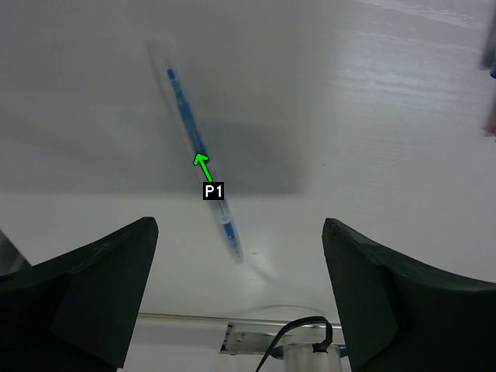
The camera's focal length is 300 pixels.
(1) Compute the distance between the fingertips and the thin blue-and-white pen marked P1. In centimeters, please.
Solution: Roughly 3.8 cm.
